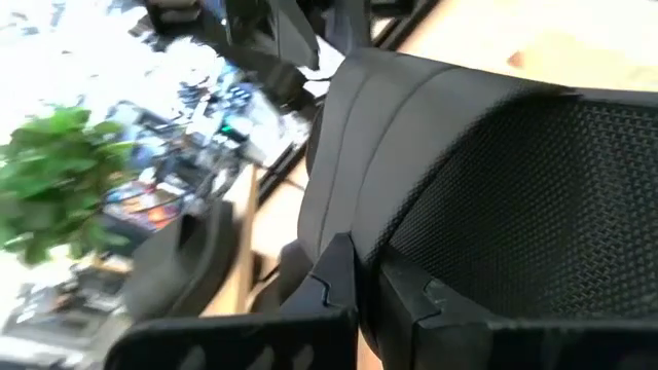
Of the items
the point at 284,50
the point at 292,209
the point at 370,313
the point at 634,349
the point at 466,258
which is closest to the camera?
the point at 634,349

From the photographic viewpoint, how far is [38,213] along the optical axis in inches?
15.39

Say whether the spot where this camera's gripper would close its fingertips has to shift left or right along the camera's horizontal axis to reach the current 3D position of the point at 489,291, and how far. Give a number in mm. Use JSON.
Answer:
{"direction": "right", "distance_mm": 49}

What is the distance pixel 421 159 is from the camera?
8.8 centimetres

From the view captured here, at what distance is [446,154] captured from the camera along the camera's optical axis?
83 millimetres

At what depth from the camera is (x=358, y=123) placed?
0.12 meters

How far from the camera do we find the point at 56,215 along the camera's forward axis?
0.41 m

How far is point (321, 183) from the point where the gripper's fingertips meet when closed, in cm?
4.4

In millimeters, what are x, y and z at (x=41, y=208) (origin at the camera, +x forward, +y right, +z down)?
(392, -346, 23)

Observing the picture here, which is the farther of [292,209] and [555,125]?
[292,209]

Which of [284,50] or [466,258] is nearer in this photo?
[466,258]

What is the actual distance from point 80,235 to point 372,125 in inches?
19.16

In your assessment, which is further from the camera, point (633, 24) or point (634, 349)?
point (633, 24)

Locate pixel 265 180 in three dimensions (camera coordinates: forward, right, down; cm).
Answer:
(75.3, -14.9, -1.9)

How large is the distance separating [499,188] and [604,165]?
0.03 metres

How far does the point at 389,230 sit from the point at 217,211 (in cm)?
28.3

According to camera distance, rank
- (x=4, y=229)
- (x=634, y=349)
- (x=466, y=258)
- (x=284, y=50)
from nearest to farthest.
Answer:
(x=634, y=349) < (x=466, y=258) < (x=284, y=50) < (x=4, y=229)

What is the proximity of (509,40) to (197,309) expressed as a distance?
0.44m

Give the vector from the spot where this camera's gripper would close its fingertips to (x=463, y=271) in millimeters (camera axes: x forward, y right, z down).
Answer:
(17, 40, 13)

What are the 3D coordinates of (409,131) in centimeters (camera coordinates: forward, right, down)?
(9.6, 2.2, -1.7)

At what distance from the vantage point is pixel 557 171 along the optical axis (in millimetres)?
108

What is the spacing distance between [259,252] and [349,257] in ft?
1.98

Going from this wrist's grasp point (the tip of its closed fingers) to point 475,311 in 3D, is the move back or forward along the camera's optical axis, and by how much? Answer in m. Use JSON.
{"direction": "back", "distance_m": 0.049}

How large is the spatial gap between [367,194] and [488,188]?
48 millimetres

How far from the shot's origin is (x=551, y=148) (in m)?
0.11

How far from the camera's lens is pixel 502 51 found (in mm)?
384

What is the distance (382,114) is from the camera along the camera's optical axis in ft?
0.36
